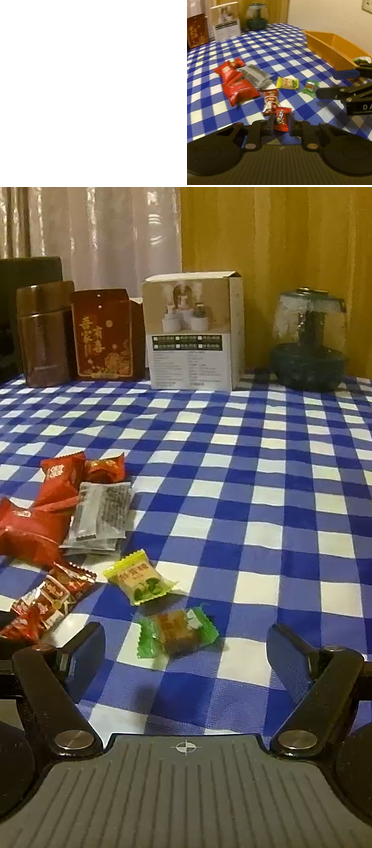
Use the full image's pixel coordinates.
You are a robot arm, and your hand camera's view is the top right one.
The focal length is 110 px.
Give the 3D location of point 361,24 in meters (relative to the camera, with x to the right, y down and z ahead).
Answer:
(0.379, -0.314, 0.300)

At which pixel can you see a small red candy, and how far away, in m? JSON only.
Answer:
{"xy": [281, 119], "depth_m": 0.150}

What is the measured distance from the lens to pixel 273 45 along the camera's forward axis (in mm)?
378

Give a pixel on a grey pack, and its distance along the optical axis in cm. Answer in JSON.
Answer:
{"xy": [254, 76], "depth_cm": 21.7}

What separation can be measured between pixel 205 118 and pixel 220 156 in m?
0.152

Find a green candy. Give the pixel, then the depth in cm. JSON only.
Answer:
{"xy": [310, 88], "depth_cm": 20.9}

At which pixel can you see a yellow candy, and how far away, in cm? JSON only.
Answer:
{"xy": [287, 83], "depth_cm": 21.9}

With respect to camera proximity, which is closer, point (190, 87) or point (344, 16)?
point (190, 87)

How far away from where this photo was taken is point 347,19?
34.9 cm

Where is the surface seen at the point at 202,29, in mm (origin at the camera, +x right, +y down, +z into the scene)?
(-376, -298, 341)

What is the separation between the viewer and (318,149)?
5.6cm

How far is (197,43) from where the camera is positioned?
0.369m

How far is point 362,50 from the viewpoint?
0.306 metres

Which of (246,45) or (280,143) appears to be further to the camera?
(246,45)

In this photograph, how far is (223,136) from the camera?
6.6 centimetres

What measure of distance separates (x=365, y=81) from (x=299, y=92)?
0.251m

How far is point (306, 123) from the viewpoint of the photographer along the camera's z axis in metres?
0.096

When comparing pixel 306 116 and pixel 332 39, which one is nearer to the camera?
pixel 306 116

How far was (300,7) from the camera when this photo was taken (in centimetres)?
53.4

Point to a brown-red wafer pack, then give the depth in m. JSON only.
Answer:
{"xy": [270, 100], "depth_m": 0.188}

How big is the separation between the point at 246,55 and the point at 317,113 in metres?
0.273

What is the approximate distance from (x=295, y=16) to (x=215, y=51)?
59.5cm
